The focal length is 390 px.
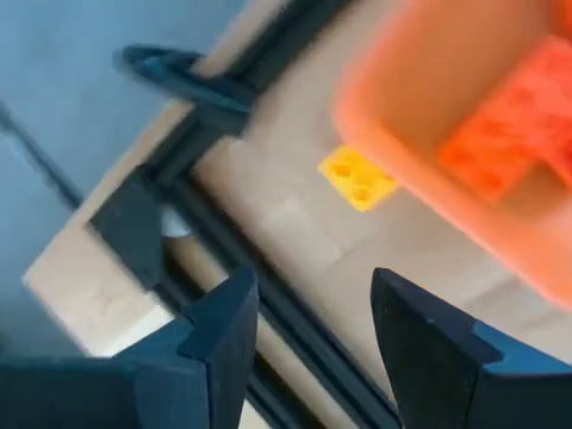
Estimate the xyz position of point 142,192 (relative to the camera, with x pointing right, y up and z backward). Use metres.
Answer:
(-0.085, 0.013, -0.226)

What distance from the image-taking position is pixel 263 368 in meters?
0.261

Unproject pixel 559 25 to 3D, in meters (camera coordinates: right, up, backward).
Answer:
(0.117, 0.081, -0.167)

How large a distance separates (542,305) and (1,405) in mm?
239

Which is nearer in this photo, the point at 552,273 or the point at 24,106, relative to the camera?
the point at 552,273

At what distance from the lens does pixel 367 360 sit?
0.246 meters

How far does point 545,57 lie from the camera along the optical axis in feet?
0.507

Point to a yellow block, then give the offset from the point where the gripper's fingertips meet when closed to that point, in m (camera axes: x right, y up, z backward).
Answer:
(358, 178), offset (0.029, 0.039, -0.086)

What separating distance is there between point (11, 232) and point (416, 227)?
1416 millimetres

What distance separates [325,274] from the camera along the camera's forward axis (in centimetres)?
23.6

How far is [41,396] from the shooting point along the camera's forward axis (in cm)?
3.5

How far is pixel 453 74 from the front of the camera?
7.18 inches

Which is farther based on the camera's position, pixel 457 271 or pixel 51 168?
pixel 51 168

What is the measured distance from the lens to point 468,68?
0.591 feet

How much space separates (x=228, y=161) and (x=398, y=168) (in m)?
0.099

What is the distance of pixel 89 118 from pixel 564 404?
132.5 centimetres

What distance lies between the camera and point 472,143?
17.4 cm

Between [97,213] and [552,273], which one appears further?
[97,213]
